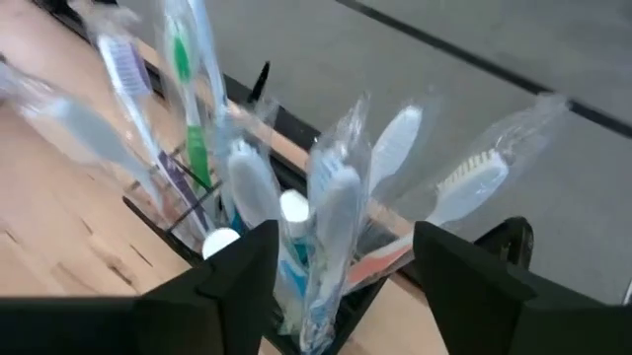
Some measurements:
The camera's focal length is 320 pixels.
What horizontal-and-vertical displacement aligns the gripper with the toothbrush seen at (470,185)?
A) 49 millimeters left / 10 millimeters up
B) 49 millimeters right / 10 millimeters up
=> B) 49 millimeters right / 10 millimeters up
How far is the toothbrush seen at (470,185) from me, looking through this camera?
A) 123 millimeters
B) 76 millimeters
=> A) 123 millimeters
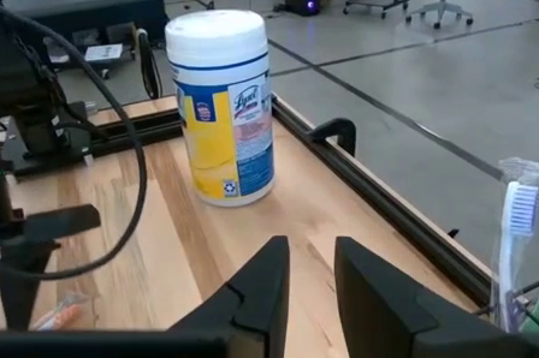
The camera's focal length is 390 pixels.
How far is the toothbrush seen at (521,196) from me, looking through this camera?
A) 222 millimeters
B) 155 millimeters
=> A) 222 millimeters
